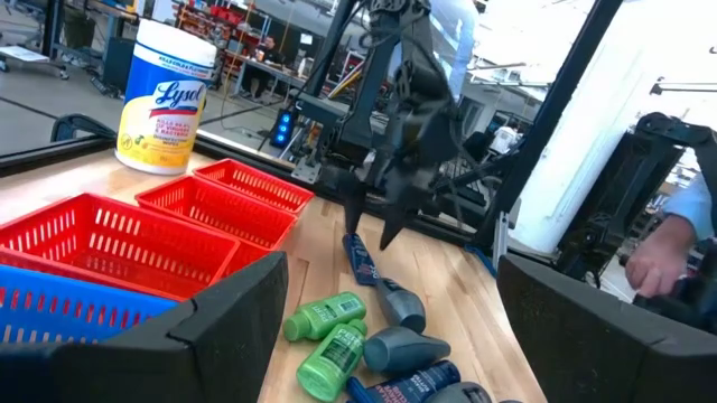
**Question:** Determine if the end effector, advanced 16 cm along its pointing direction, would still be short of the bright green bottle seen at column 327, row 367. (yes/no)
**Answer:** no

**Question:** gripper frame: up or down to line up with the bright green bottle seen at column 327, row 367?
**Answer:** down

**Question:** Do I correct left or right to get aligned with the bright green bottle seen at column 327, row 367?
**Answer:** left

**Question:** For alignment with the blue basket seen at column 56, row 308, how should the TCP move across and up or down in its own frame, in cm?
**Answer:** left 20.7 cm and down 8.7 cm

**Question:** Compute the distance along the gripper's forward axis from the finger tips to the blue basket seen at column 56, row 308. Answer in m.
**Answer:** ~0.097 m

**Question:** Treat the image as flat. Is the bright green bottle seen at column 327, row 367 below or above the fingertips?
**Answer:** below

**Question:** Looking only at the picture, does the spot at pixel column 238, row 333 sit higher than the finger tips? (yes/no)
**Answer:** no

